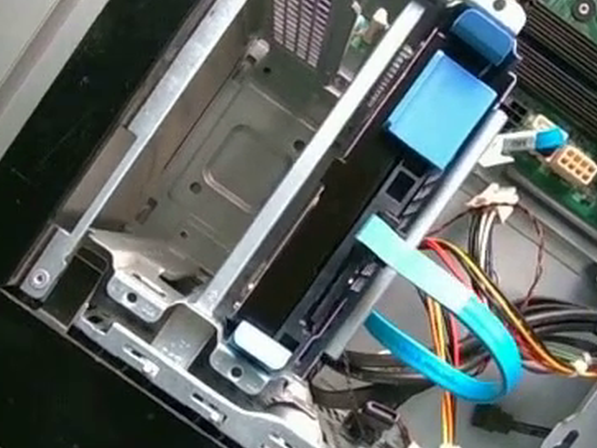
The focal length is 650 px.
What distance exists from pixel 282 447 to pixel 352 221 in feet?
0.215

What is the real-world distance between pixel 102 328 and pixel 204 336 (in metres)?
0.029

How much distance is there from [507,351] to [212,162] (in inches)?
7.88

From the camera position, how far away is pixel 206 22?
174 millimetres

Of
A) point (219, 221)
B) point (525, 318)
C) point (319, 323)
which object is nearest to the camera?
point (319, 323)

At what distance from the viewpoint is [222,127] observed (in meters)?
0.338

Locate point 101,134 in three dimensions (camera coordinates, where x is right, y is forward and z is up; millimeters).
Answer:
(-50, 165, 23)

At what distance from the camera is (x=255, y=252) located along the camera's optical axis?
187 mm

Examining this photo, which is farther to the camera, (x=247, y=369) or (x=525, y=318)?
(x=525, y=318)

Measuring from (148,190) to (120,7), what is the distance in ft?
0.475

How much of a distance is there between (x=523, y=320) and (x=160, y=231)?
180 mm

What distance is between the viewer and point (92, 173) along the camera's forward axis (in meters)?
0.168

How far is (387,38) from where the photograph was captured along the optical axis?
190mm

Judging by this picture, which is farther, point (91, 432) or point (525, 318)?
point (525, 318)

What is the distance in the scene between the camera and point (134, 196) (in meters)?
0.286

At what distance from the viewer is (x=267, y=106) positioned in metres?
0.340

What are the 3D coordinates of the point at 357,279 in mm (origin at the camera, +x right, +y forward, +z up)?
(17, 188, -16)

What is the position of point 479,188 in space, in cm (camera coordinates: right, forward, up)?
(9.2, 33.8, 1.7)

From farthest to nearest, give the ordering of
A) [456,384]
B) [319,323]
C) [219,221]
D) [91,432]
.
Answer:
[219,221] → [456,384] → [319,323] → [91,432]

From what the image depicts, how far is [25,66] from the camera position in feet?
1.116

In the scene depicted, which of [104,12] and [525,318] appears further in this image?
[525,318]

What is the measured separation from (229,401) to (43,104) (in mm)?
91

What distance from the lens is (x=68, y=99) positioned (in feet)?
0.540
